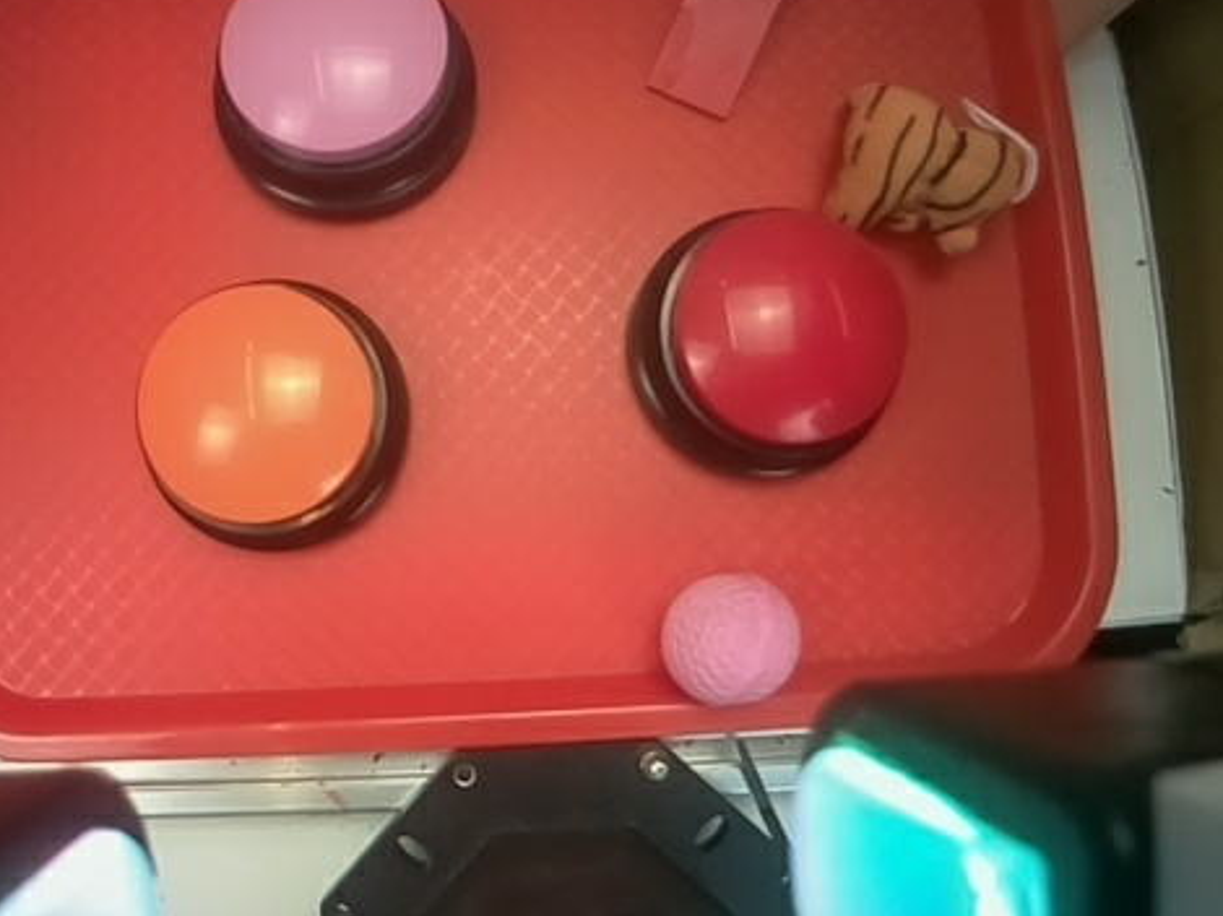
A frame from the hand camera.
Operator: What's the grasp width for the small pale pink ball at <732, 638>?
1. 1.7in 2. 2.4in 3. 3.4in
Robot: 1. 1.7in
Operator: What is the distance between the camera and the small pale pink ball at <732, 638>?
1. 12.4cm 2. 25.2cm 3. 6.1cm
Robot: 2. 25.2cm
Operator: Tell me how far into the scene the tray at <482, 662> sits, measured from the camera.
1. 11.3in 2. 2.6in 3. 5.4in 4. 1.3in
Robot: 1. 11.3in
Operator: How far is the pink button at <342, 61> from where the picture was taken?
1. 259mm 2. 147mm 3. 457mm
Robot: 1. 259mm
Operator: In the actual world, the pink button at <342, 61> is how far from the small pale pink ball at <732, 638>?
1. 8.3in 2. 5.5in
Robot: 1. 8.3in
